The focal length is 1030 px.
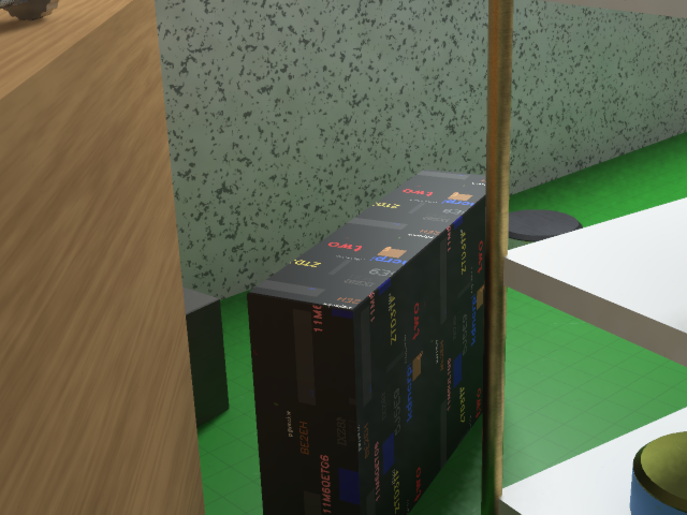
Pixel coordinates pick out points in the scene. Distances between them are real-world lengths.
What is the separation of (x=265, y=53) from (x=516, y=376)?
35.7 cm

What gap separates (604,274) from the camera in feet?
1.731

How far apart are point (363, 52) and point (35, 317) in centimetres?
74.2

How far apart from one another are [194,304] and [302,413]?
18.8 centimetres

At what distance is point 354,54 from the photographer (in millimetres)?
979

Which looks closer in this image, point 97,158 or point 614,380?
point 97,158

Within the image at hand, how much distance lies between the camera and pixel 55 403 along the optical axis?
0.980 ft

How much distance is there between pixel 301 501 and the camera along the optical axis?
1.874 ft

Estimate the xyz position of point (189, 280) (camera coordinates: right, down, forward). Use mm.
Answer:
(-136, 20, 911)

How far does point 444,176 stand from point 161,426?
320mm

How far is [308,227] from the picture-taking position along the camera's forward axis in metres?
0.994

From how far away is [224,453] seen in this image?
69.6 centimetres

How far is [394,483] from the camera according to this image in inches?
23.44

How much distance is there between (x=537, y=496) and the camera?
610 mm

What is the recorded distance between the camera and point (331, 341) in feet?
1.721

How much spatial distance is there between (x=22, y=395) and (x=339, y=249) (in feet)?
1.106

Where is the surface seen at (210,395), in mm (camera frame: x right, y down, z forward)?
(-94, 98, 733)

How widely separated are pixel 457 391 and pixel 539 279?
164 millimetres

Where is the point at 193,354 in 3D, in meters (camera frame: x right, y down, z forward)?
(-0.103, 0.067, 0.711)
